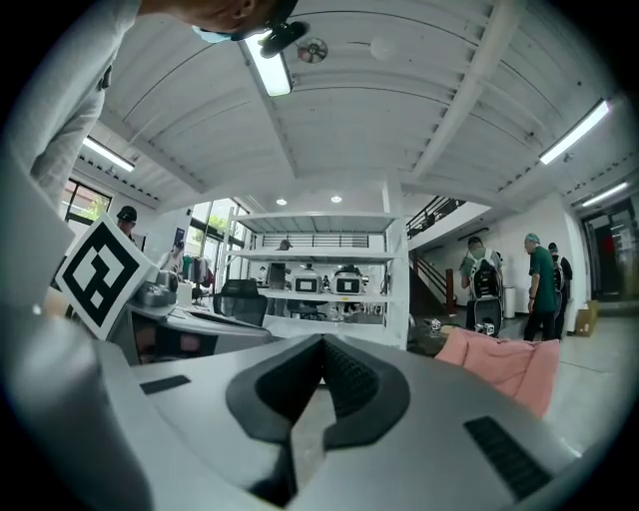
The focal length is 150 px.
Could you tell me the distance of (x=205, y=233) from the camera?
4.143 metres

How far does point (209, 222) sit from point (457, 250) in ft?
25.955

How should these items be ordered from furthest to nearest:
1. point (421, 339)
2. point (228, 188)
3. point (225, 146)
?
1. point (228, 188)
2. point (225, 146)
3. point (421, 339)

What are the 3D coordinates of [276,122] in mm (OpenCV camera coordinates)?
(-514, -1529, 1304)

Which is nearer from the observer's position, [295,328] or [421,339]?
[421,339]

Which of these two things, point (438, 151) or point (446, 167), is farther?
point (446, 167)

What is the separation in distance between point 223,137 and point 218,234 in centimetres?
401.4

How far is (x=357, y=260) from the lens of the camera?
1754mm

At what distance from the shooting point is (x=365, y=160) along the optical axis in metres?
1.940

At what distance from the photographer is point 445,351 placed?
0.646 meters

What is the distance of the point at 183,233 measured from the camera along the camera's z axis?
3294 millimetres

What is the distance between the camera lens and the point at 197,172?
198.2 centimetres

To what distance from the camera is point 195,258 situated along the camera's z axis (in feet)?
11.404

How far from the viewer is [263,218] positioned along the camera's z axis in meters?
1.618

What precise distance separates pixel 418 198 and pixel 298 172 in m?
3.985

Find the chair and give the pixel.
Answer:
(499, 365)

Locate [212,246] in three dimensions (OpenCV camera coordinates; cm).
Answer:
(-376.3, -42.3, 447.6)

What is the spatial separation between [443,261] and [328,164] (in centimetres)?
471.7
